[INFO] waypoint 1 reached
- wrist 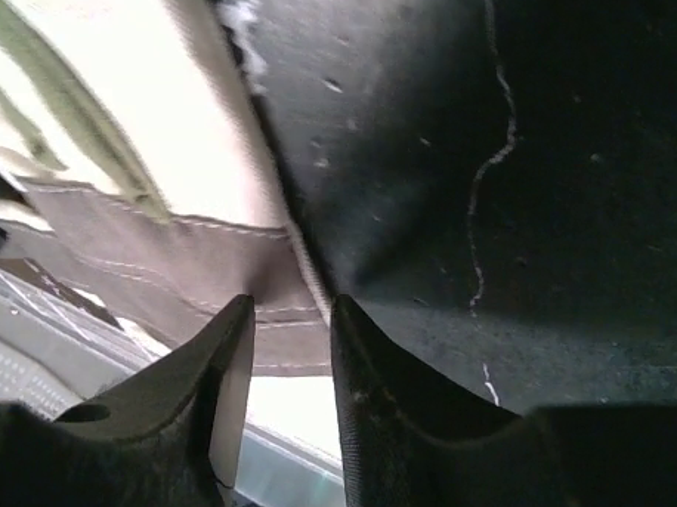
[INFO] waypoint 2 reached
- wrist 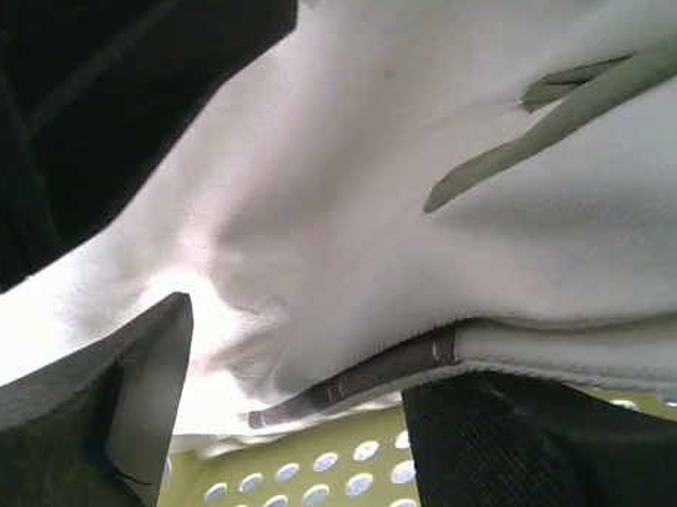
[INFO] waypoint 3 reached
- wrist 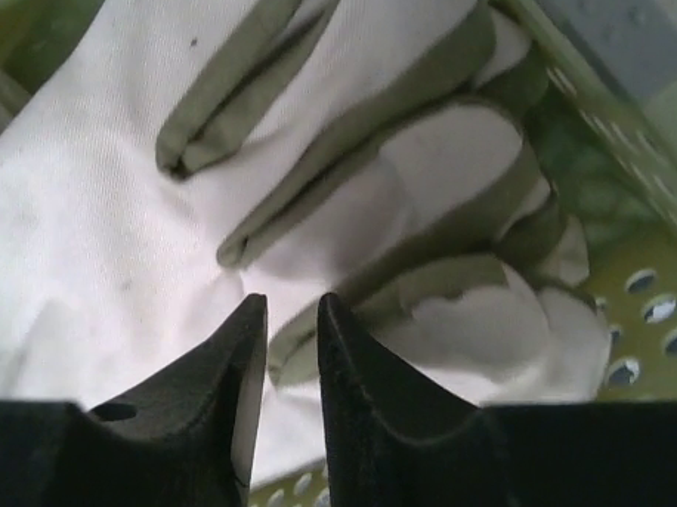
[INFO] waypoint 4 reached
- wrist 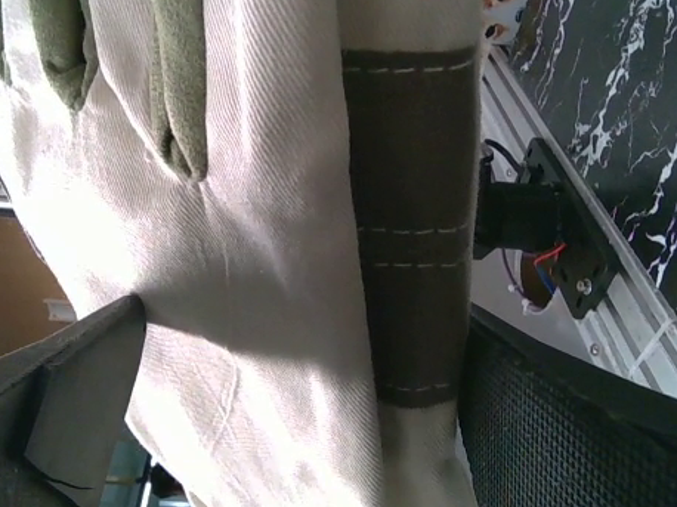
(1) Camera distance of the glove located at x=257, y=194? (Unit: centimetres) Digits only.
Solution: 10.1
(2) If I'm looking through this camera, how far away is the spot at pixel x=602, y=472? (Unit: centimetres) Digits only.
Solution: 7.4
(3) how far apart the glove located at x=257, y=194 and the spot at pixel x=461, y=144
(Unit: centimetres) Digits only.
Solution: 3.6
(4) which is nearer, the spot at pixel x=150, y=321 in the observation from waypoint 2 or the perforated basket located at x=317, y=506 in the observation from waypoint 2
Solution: spot at pixel x=150, y=321 in the observation from waypoint 2
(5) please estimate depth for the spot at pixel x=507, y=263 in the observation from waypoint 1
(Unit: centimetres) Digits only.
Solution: 11.0
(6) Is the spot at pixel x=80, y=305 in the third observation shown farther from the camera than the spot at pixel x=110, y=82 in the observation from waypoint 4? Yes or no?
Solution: Yes.
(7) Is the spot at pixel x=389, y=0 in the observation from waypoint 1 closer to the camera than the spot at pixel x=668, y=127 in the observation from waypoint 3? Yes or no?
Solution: Yes.
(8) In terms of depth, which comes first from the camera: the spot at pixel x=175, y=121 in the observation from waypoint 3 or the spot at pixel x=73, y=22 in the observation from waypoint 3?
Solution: spot at pixel x=175, y=121 in the observation from waypoint 3
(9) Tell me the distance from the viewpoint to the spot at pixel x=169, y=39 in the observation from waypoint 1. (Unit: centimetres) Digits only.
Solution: 9.3
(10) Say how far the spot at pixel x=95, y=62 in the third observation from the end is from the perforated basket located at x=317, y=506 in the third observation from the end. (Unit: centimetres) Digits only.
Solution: 14.6
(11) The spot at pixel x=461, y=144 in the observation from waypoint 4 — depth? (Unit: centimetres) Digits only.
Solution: 9.6
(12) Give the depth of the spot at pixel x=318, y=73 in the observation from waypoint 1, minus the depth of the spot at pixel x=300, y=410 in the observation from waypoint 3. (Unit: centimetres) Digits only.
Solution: -7.3
